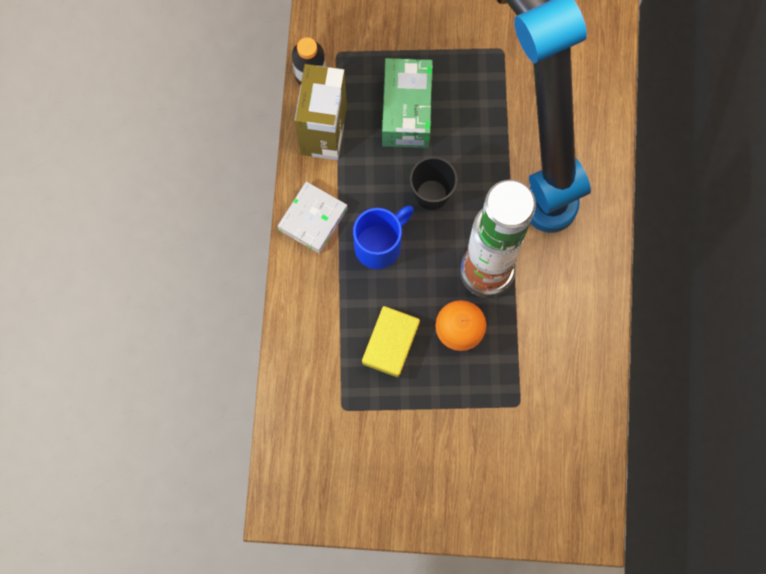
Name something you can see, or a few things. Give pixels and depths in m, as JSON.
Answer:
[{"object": "can", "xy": [506, 214], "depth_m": 1.764}, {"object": "box", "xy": [313, 217], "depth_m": 2.128}]

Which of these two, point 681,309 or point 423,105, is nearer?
point 423,105

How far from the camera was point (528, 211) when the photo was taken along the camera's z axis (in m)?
1.765

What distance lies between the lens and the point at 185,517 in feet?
8.765

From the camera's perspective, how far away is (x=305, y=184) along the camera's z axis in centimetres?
214.1

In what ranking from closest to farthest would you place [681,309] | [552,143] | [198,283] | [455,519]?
[552,143]
[455,519]
[681,309]
[198,283]

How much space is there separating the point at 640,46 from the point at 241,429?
1.158m

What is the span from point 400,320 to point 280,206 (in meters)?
0.272

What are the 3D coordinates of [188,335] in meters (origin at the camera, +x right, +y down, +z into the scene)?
(-0.394, 0.100, 2.756)

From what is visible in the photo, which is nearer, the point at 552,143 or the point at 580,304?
the point at 552,143

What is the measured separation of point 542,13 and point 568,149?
0.270 meters

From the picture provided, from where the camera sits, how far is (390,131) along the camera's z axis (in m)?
2.115

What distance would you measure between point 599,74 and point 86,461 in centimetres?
126.8

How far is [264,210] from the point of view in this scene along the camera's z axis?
110.90 inches

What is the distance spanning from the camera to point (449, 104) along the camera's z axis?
2200 mm

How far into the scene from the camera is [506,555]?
2035 millimetres

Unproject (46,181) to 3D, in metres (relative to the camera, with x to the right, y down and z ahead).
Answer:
(-0.704, -0.219, 2.831)

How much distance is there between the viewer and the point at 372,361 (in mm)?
2072
